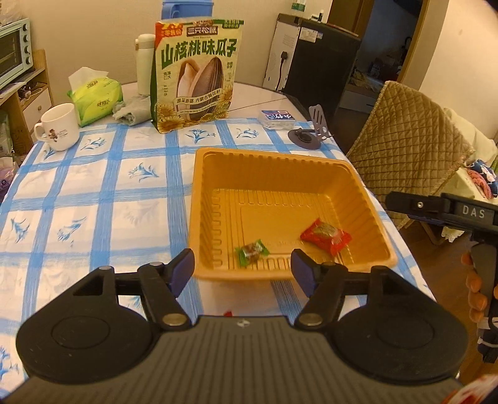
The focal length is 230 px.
In image coordinates where y increases downward, which object has the smaller y value: the white mug or the red-wrapped candy at pixel (326,235)?
[A] the white mug
[B] the red-wrapped candy
A
If the image were spun a whole turn in its own plane, would the tissue pack lie to the right or left of the red-wrapped candy at pixel (326,235)?
[A] left
[B] right
A
If I tell you to grab whichever is farther right in the image, which do you take, the red-wrapped candy at pixel (326,235) or the white mug?
[A] the red-wrapped candy
[B] the white mug
A
If someone looks at a mirrored copy of this photo, which side, right or left, should they search for the white mug?
[A] left
[B] right
B
If this photo were mirrored left to right, would the tissue pack end up on the left half?
[A] no
[B] yes
A
